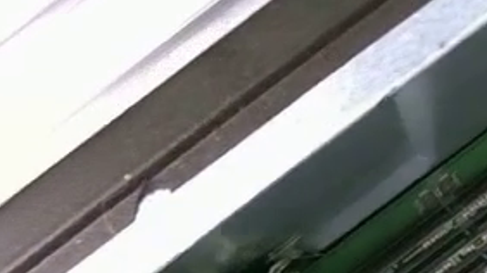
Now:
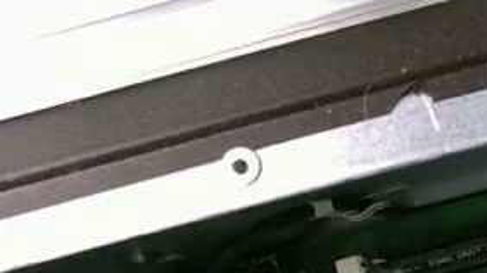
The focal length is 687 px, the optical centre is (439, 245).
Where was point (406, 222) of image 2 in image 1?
[321, 266]
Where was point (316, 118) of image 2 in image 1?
[70, 252]
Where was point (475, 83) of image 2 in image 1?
[204, 159]
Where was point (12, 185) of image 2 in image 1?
out of view
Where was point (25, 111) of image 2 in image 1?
out of view
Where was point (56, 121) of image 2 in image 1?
out of view
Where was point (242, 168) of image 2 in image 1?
out of view
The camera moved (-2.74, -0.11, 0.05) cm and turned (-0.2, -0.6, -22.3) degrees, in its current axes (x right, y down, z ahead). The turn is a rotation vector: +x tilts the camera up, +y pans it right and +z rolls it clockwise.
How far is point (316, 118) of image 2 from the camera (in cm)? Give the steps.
In image 1: (70, 252)
Lens distortion: small
Without the rotation = (70, 252) rotated by (0.2, 0.6, 22.3) degrees = (104, 111)
Disparity in x = 104 - 316 = -212 px
Pixels from centre = 104 - 439 = -335 px
Depth = (focal length * move right - pixels from centre * move ahead) / disparity = (687 * (-2.74) - (-335) * 0.05) / (-212) = (-1882.38 - (-16.75)) / (-212) = -1865.63 / (-212) = 8.8 cm
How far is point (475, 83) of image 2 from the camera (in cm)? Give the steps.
In image 1: (204, 159)
Lens distortion: small
Without the rotation = (204, 159) rotated by (0.2, 0.6, 22.3) degrees = (262, 76)
Disparity in x = 262 - 475 = -213 px
Pixels from centre = 262 - 439 = -177 px
Depth = (focal length * move right - pixels from centre * move ahead) / disparity = (687 * (-2.74) - (-177) * 0.05) / (-213) = (-1882.38 - (-8.85)) / (-213) = -1873.53 / (-213) = 8.8 cm
